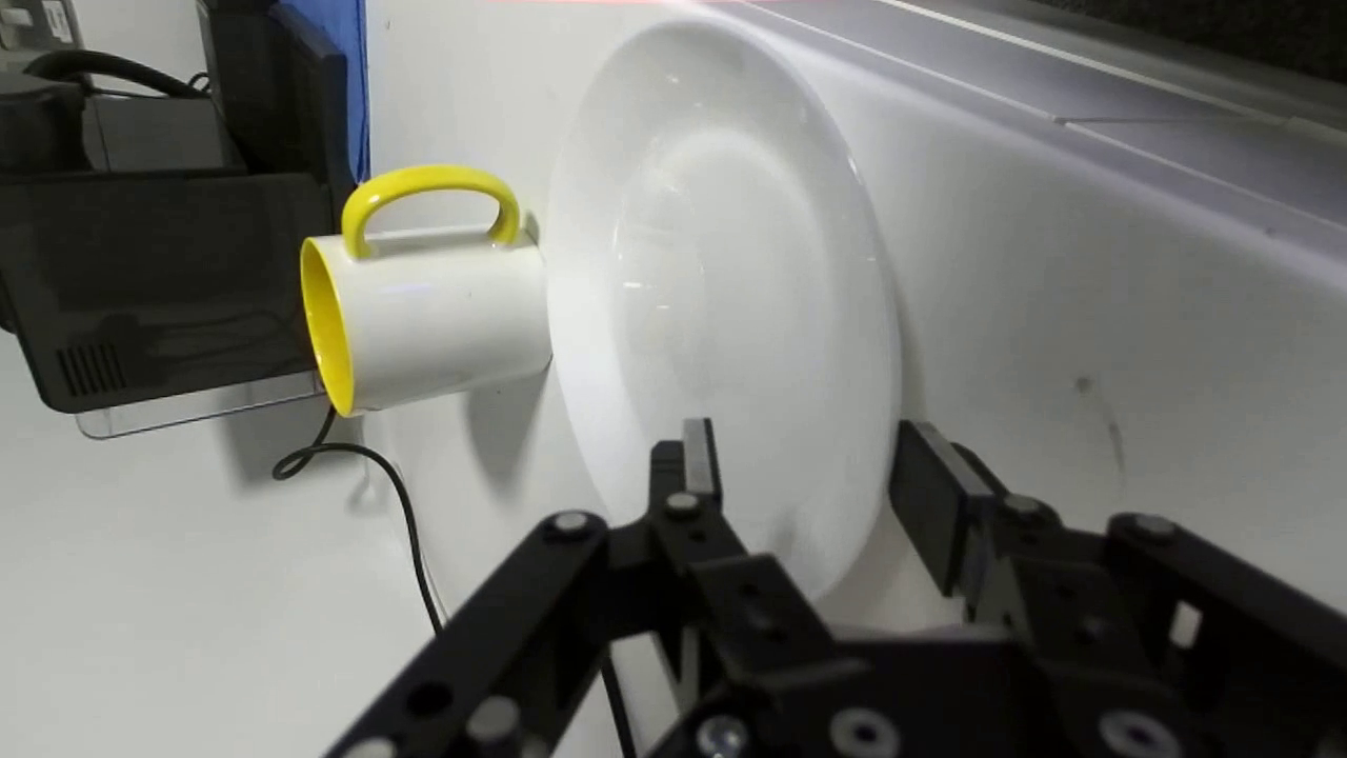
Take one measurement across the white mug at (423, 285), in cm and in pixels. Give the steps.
Real span ≈ 9.8 cm
Edges: (397, 171), (448, 392)
Apparent span = √((448 − 397)² + (392 − 171)²) = 227 px
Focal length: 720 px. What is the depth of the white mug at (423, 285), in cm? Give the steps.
Depth = focal length × real span ÷ apparent span = 720 × 9.8 ÷ 227 = 31.1 cm
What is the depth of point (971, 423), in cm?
18.0
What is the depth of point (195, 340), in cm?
60.1
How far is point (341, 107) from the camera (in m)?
0.566
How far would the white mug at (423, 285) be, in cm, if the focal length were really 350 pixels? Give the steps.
Depth = focal length × real span ÷ apparent span = 350 × 9.8 ÷ 227 = 15.1 cm
